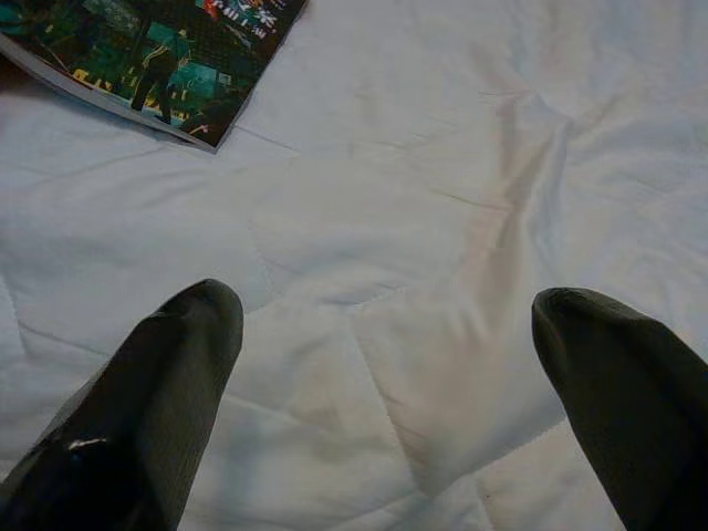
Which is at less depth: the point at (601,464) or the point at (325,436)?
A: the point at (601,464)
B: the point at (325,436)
A
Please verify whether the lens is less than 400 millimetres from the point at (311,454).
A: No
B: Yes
B
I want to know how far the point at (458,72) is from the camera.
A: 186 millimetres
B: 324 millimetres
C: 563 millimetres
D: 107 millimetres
B
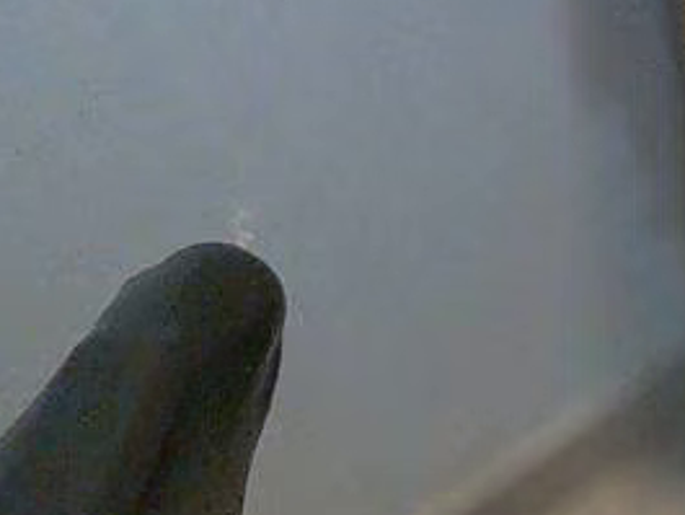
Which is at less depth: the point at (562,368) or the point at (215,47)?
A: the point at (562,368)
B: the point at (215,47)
B
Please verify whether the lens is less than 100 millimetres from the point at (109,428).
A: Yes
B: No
A
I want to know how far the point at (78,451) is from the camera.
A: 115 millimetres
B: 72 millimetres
B
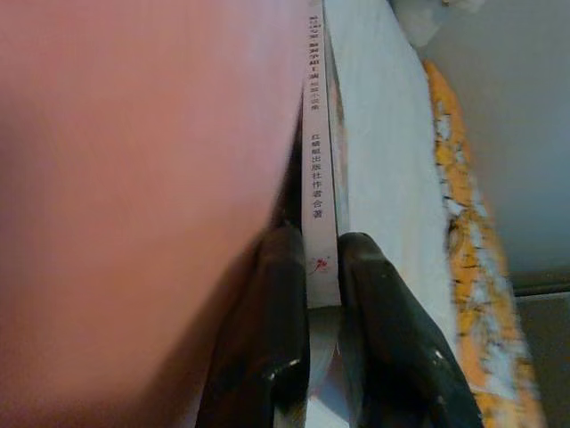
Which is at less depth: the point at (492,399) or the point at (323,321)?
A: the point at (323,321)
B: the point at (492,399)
A
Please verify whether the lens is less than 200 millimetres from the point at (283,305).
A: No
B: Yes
B
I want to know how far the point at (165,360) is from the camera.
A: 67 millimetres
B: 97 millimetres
A
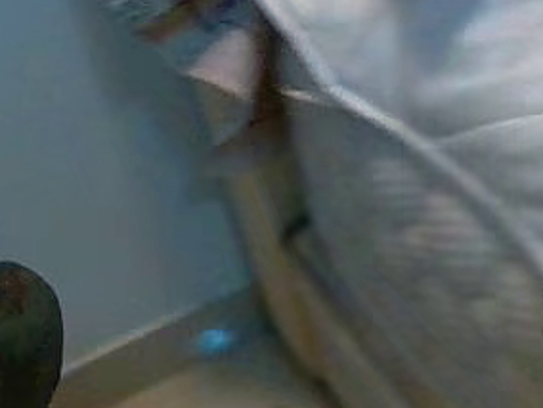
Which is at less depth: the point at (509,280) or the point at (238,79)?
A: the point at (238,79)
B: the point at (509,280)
B
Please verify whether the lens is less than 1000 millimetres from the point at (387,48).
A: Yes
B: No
A
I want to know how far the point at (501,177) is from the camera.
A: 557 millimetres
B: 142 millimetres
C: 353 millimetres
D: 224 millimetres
C
